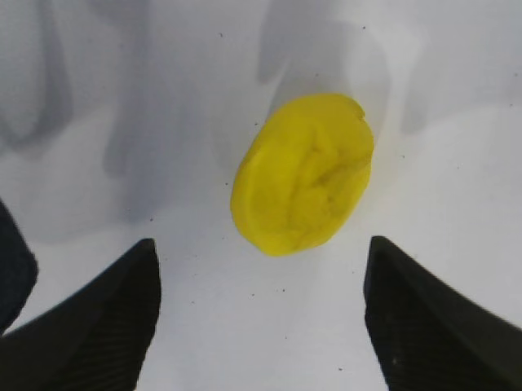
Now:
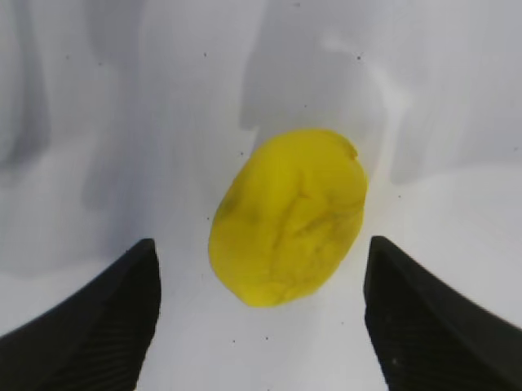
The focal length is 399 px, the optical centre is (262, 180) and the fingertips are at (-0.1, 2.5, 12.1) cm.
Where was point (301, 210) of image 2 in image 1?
[314, 163]
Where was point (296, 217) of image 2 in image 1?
[310, 170]
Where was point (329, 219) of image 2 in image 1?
[340, 171]
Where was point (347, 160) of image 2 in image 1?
[355, 119]
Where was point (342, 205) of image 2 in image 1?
[352, 158]
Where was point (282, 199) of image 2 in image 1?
[297, 154]
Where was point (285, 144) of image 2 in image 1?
[299, 106]
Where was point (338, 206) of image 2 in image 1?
[348, 159]
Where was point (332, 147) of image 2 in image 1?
[342, 107]
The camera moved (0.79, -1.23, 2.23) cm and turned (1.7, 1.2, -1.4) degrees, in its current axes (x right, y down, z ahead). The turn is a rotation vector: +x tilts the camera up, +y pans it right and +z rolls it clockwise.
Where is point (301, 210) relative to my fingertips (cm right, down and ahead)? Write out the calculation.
Same point in image 1: (314, 163)
Lens distortion: small
Without the rotation = (314, 163) rotated by (-1.7, -1.2, 1.4) degrees = (306, 176)
Disparity in y = 176 - 210 = -34 px
Pixels from centre = 176 - 180 = -4 px
Depth = (focal length · move down - pixels from centre · move ahead) / disparity = (399 · (-1.23) - (-4) · 2.23) / (-34) = (-490.77 - (-8.92)) / (-34) = -481.85 / (-34) = 14.2 cm
Right of the camera = (x - centre x) · depth / focal length = (301 - 262) · 14.2 / 399 = 1.4 cm
Down from the camera = (y - centre y) · depth / focal length = (210 - 180) · 14.2 / 399 = 1.1 cm
Offset = (right, down, depth) - fingertips = (1.4, 1.1, 14.2) - (-0.1, 2.5, 12.1) = (1.5, -1.4, 2.1) cm
Is that point where the fingertips would close? no
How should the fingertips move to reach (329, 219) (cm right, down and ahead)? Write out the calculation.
Same point in image 1: (340, 171)
Lens distortion: small
Without the rotation = (340, 171) rotated by (-1.7, -1.2, 1.4) degrees = (331, 185)
Disparity in y = 185 - 219 = -34 px
Pixels from centre = 185 - 180 = 5 px
Depth = (focal length · move down - pixels from centre · move ahead) / disparity = (399 · (-1.23) - 5 · 2.23) / (-34) = (-490.77 - 11.15) / (-34) = -501.92 / (-34) = 14.8 cm
Right of the camera = (x - centre x) · depth / focal length = (329 - 262) · 14.8 / 399 = 2.5 cm
Down from the camera = (y - centre y) · depth / focal length = (219 - 180) · 14.8 / 399 = 1.4 cm
Offset = (right, down, depth) - fingertips = (2.5, 1.4, 14.8) - (-0.1, 2.5, 12.1) = (2.6, -1.1, 2.7) cm
Is that point where the fingertips would close? no
